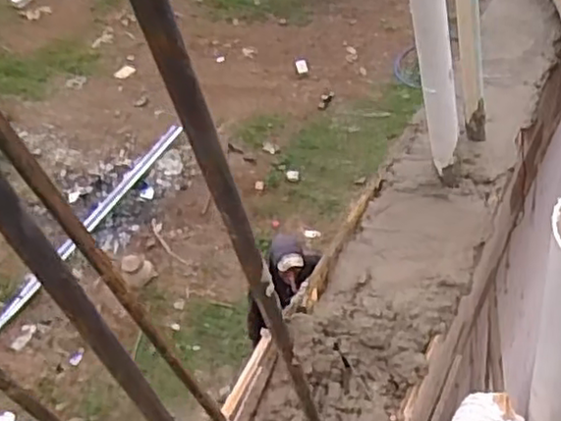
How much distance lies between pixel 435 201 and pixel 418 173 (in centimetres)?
4.5

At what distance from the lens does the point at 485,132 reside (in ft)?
2.56

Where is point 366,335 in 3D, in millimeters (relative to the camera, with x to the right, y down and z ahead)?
(87, 121, 654)

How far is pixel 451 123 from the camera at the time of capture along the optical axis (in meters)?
0.68

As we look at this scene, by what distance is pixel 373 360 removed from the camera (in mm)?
650

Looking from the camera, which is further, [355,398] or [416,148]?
[416,148]

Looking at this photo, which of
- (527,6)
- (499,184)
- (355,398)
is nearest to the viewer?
(355,398)

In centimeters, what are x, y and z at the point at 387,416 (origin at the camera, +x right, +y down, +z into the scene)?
(9.9, 18.5, 60.9)

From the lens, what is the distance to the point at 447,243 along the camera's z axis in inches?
27.91

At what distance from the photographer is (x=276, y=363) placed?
0.67 m

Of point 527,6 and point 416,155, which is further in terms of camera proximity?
point 527,6

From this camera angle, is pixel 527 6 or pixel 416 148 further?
pixel 527 6

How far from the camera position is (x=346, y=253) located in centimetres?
72.0

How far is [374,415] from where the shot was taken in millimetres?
612

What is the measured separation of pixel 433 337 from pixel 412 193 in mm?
173

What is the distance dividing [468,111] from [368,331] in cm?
27.9

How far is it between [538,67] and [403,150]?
0.769 ft

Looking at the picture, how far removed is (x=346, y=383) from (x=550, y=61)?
506 mm

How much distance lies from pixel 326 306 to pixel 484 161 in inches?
10.02

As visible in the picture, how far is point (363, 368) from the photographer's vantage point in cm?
64.8

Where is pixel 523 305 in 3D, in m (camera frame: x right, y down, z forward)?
(0.523, 0.205, 1.395)

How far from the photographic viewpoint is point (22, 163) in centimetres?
26.9

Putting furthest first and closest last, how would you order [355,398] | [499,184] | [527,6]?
[527,6] → [499,184] → [355,398]
